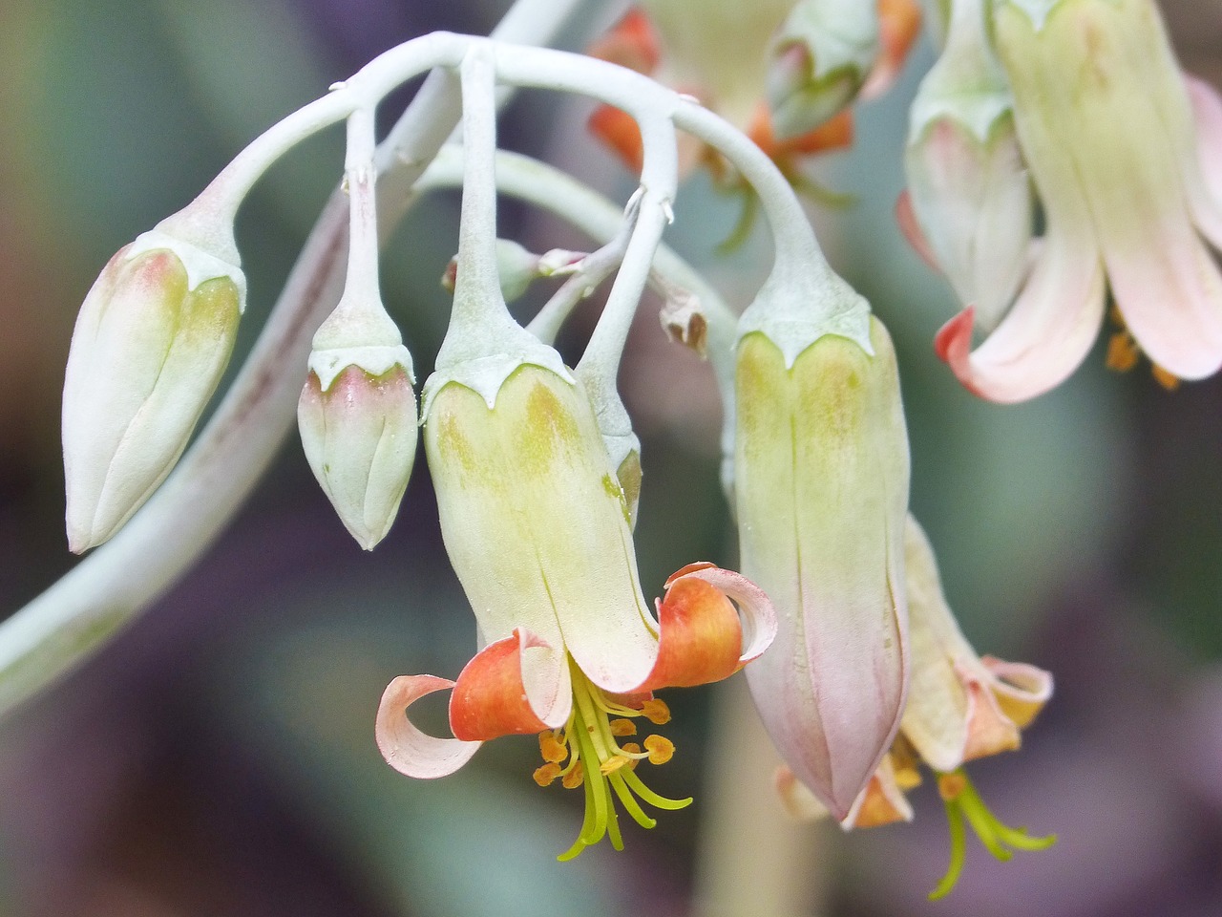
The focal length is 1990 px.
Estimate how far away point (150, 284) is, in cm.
10.2
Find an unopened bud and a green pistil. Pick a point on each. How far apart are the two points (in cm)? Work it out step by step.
Unopened bud: at (140, 374), depth ≈ 10.2 cm
Green pistil: at (599, 782), depth ≈ 10.8 cm
Gap in the image plane ≈ 3.2 cm
Depth gap = 10.8 - 10.2 = 0.6 cm
Total distance = sqrt(gap in the image plane^2 + depth gap^2) = sqrt(3.2^2 + 0.6^2) = 3.3 cm
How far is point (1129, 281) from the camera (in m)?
0.131
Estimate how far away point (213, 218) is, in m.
0.103
